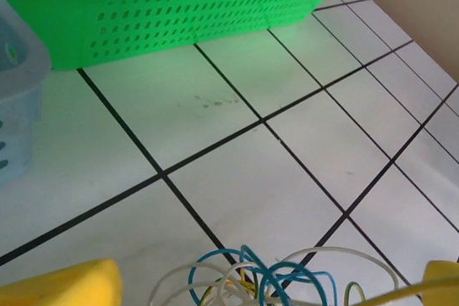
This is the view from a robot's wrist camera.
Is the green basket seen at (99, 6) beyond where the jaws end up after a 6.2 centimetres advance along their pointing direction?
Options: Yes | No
Yes
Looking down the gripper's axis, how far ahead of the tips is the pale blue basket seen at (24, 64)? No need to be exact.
4 centimetres
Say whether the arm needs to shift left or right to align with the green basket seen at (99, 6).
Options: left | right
left
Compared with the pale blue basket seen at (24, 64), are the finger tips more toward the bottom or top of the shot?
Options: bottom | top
bottom
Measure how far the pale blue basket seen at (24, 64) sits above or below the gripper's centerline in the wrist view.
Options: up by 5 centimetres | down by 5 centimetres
up by 5 centimetres
